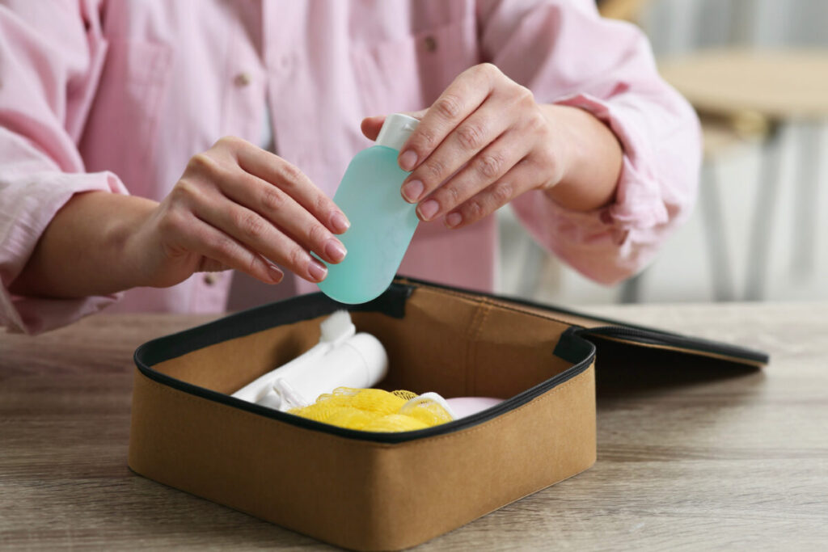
The camera is separated from the yellow shower pouf at (374, 410) by 33.6in.
Along the camera's viewing axis, the mint green bottle at (373, 217) is 33.9in out.
The vector from the spot at pixel (825, 326) to the mint green bottle at (373, 217) has a length of 20.7in.
The distance between the lens and the spot at pixel (16, 141) is 42.5in.
